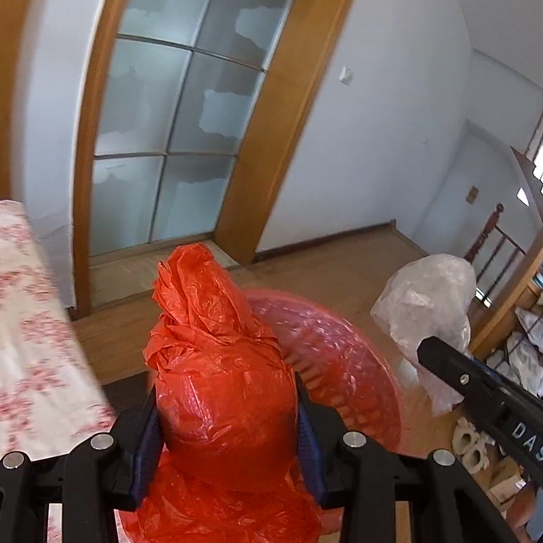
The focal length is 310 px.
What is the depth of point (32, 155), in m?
0.66
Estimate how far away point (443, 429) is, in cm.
128.1
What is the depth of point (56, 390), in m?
0.21
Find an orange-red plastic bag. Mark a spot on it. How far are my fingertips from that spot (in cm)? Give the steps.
Where the fingertips would meet: pixel (229, 384), depth ≈ 13.1 cm
Orange-red plastic bag: pixel (223, 381), depth ≈ 9.4 cm
Ahead = object depth − fingertip depth = 9.4 − 13.1 = -3.7 cm
Right of the fingertips ≈ -0.2 cm
Down from the fingertips ≈ -1.1 cm
Straight-line distance = √(ahead² + right² + down²) = √((-3.7)² + (-0.2)² + (-1.1)²) = 3.9 cm
